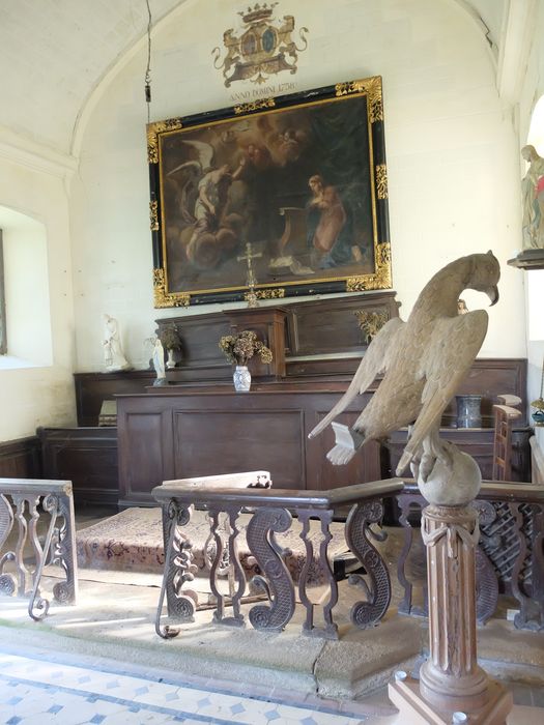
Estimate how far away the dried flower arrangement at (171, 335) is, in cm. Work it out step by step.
Opposite edges: (166, 324), (173, 350)
Actual size ~ 32.1 cm
Apparent size = sqrt((173 - 166)**2 + (350 - 324)**2) = 27 px
Focal length ~ 560 px
Depth = focal length * actual size / apparent size = 560 * 32.1 / 27 = 665.8 cm
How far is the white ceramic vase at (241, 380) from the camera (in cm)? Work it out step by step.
Opposite edges: (241, 365), (241, 392)
Actual size ~ 26.9 cm
Apparent size = 392 - 365 = 27 px
Depth = focal length * actual size / apparent size = 560 * 26.9 / 27 = 557.9 cm
